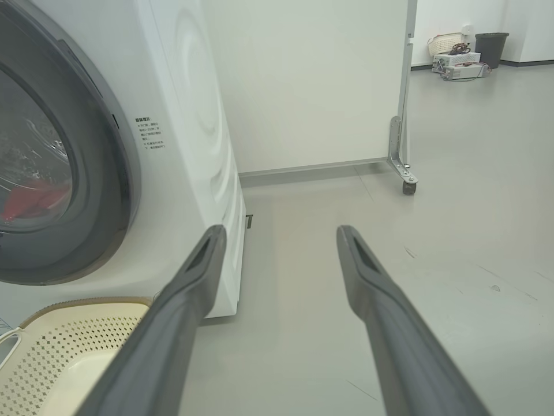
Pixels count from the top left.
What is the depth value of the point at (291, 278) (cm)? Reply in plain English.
That's 66.3 centimeters.

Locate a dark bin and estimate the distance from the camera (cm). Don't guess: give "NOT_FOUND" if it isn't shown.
(489, 48), 212.6 centimeters

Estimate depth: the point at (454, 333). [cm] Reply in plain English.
Maybe 52.2 centimeters.

